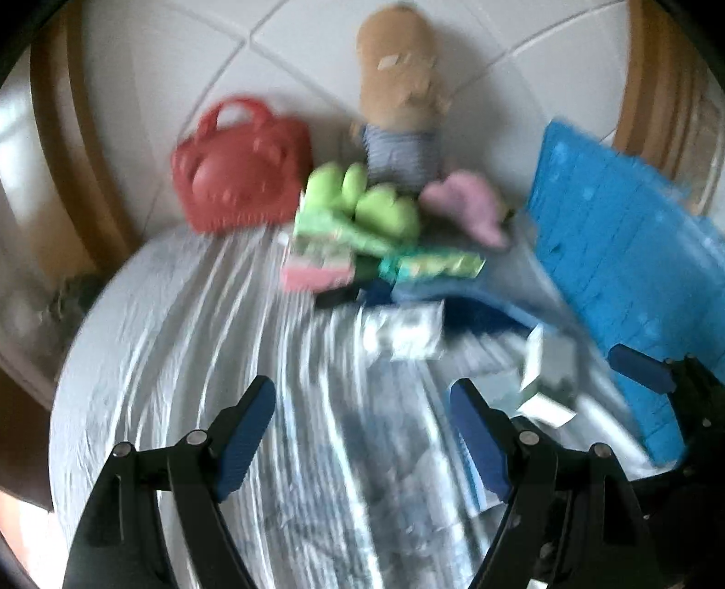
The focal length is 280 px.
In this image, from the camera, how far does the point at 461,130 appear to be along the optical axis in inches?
22.91

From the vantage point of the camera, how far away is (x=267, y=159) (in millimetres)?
457

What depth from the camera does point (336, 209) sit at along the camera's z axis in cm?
44.3

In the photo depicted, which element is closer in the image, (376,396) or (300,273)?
(376,396)

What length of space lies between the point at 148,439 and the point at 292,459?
0.217 meters

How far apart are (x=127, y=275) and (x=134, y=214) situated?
232 mm

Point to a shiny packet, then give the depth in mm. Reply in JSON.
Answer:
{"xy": [401, 333], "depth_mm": 363}

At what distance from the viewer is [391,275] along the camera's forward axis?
420mm

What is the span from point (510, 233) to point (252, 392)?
64.0cm

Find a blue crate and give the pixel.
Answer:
(637, 252)

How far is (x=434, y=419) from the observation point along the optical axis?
0.309 m

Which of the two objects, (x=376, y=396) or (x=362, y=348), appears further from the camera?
(x=362, y=348)

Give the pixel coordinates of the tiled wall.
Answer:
(177, 64)

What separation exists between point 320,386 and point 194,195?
448 millimetres

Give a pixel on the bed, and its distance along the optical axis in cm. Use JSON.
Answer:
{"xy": [177, 344], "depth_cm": 37.8}

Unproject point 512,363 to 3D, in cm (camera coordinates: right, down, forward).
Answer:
(21.5, 9.8, 35.7)

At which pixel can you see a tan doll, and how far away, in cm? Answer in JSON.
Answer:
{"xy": [401, 88], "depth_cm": 36.4}

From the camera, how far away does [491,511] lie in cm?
22.3

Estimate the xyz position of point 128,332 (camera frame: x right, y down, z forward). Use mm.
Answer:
(-437, 66, 392)

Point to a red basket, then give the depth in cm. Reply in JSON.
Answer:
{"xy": [241, 170], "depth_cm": 45.6}

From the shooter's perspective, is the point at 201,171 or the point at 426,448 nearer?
the point at 426,448

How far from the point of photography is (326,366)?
365 millimetres

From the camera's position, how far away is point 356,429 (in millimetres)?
306
